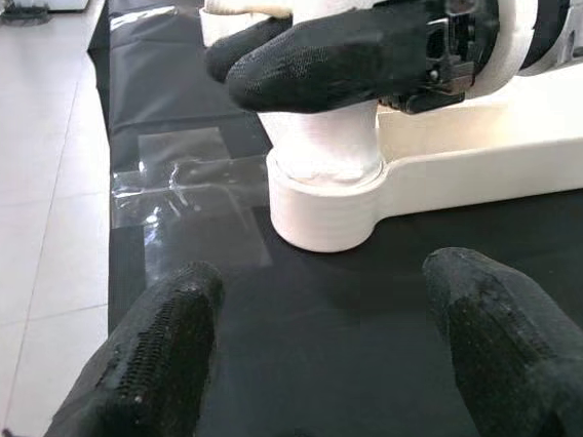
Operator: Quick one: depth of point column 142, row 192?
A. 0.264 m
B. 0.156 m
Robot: A. 0.264 m
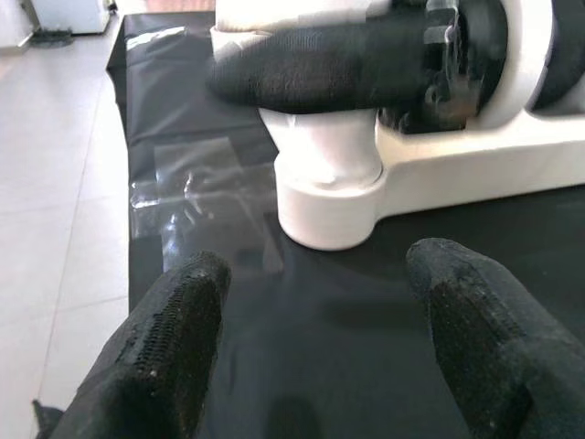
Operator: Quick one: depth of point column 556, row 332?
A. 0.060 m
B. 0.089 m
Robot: A. 0.060 m
